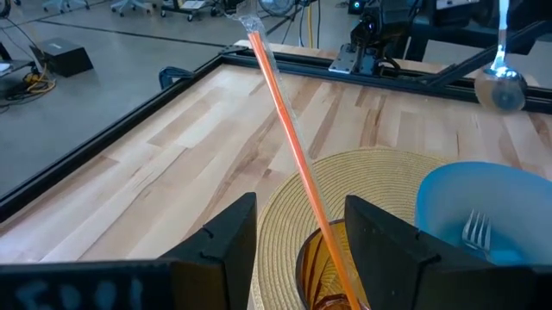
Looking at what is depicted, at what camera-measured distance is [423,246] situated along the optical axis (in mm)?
67

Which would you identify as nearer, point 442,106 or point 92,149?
point 92,149

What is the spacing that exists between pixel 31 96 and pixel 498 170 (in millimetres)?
3854

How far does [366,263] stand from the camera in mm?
87

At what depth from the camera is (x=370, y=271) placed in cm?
8.4

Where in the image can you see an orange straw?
(293, 137)

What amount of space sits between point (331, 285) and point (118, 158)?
0.412 meters

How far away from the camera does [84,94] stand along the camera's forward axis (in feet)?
9.540

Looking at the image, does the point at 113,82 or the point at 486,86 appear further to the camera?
the point at 113,82

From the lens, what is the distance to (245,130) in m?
0.560

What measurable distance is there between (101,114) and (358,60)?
8.867 ft

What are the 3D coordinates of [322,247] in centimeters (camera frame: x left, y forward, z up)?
(-3.7, 23.8, -7.7)

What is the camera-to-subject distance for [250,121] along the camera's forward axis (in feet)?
1.923

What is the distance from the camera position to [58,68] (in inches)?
126.79

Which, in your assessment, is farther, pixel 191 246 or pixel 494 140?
pixel 494 140

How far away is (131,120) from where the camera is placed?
55.9 centimetres

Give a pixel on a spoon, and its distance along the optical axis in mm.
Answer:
(499, 79), 282 mm

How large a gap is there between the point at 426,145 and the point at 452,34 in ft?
1.814

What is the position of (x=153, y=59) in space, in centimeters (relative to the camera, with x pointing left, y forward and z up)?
(164.8, 367.8, 129.4)
